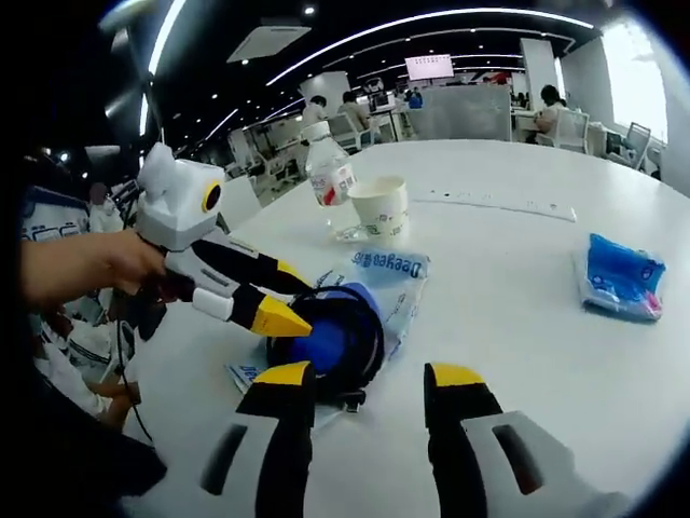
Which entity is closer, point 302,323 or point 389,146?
point 302,323

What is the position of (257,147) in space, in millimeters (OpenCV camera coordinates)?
(-2486, -2750, 4515)

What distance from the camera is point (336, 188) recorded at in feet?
0.978

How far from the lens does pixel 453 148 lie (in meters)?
0.686

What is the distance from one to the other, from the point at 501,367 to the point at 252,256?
0.244 m

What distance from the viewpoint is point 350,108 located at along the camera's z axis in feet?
8.605

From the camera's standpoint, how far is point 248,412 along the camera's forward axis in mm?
62

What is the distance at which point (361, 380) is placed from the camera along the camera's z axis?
170 millimetres

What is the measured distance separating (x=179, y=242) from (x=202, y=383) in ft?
0.602

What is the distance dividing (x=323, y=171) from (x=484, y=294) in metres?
0.247

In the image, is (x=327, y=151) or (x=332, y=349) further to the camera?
(x=327, y=151)

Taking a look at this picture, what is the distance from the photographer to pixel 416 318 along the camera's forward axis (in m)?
0.214

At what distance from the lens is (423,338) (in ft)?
0.639

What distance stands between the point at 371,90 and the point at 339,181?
3641mm

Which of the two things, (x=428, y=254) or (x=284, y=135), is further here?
(x=284, y=135)

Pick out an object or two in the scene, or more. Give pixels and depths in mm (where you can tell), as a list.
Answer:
- clear water bottle (327, 162)
- paper cup (380, 205): 265 mm
- crumpled blue packet (622, 278)
- thin white strip (496, 203): 342 mm
- white table (507, 281): 215 mm

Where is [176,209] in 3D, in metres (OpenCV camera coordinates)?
(-0.131, -0.037, 0.118)

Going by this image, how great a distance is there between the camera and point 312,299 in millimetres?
241
